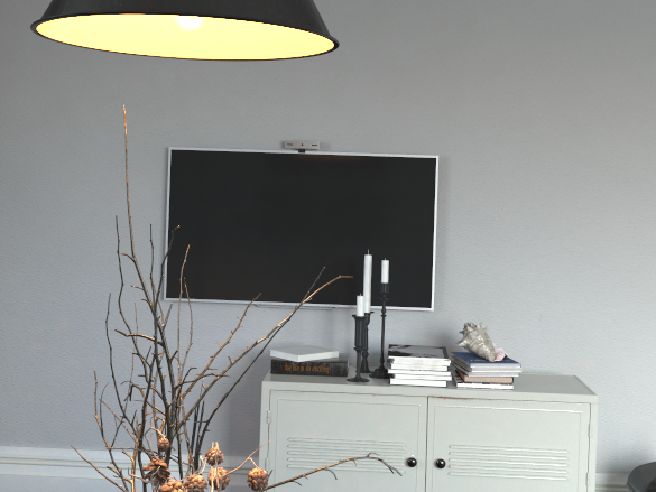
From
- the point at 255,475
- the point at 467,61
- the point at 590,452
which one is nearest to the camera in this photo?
the point at 255,475

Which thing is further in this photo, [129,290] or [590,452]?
[129,290]

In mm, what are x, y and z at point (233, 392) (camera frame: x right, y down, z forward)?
(-374, 581, 3996)

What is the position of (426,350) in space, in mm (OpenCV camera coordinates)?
(357, 376, 3623)

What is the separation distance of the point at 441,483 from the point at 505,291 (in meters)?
0.85

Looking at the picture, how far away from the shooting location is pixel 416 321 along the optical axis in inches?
155

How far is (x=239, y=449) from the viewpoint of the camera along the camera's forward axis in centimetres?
401

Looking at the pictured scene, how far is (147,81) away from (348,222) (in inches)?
38.6

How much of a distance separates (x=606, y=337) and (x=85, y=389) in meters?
2.07

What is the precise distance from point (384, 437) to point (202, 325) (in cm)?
94

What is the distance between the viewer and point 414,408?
344cm

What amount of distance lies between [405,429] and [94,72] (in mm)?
1858

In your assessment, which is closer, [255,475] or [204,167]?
[255,475]

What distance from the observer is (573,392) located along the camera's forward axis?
3.45 metres

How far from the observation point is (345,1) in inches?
153

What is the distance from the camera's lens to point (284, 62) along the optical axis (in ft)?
12.8

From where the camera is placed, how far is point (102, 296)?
4004 millimetres

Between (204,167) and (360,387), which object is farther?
(204,167)

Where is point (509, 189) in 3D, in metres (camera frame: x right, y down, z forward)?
(0.71, -0.22, 3.90)

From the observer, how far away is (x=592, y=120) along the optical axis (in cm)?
386

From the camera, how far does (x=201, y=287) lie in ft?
12.9

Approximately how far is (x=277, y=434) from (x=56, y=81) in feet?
5.48

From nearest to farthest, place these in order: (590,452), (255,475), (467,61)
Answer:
(255,475) → (590,452) → (467,61)
